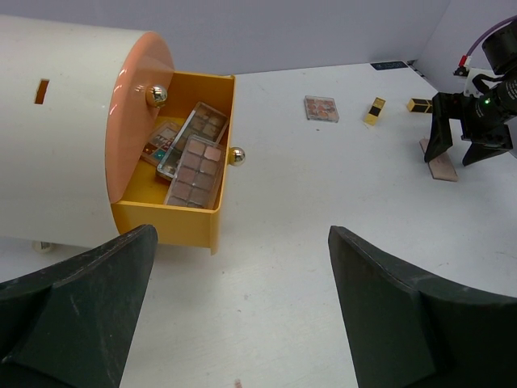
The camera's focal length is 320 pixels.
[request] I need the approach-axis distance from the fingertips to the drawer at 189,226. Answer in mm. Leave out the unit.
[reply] 85
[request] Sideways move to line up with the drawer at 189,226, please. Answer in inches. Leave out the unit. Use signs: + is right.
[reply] -2.1
